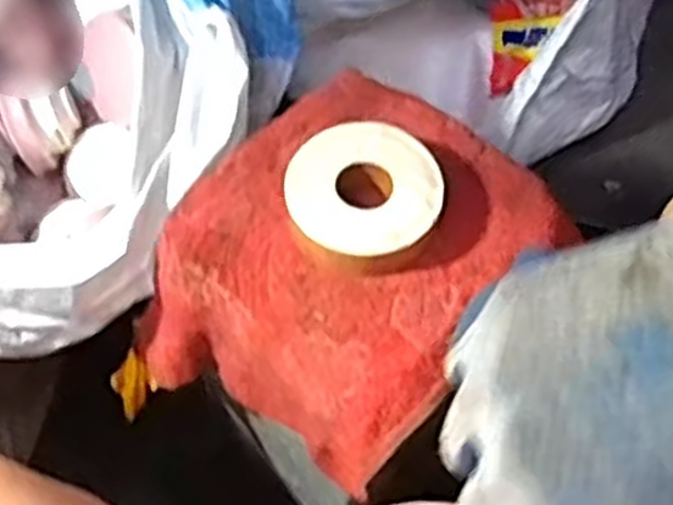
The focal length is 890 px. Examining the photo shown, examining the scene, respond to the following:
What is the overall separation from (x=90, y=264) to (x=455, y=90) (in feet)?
2.115

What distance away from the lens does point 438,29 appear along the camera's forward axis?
1.092 meters

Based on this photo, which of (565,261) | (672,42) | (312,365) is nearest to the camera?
(565,261)

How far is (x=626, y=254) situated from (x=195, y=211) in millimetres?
420

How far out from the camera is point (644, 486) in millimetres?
186

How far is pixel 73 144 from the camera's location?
0.728 m

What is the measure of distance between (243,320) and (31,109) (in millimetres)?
259

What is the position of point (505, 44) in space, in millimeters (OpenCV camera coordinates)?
(205, -252, 1086)

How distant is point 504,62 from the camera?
1.090m

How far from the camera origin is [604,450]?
0.623ft

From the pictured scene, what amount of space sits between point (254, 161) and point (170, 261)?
0.091m

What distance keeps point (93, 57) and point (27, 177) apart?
0.356 feet

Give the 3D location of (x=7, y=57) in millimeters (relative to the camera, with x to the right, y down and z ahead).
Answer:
(-246, -146, 670)

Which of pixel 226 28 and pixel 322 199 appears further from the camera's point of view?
pixel 226 28

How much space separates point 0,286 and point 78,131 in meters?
0.212

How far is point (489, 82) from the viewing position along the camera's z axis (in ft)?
3.637

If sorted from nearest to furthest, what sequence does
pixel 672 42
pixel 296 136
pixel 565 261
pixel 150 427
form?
pixel 565 261, pixel 296 136, pixel 150 427, pixel 672 42

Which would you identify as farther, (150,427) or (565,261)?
(150,427)

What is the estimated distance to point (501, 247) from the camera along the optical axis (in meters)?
0.581

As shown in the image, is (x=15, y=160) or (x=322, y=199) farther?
(x=15, y=160)

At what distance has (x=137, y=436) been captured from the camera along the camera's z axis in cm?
87.2

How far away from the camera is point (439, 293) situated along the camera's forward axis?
1.860 feet

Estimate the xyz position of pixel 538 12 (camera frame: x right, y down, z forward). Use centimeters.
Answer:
(24.1, -28.6, 106.9)
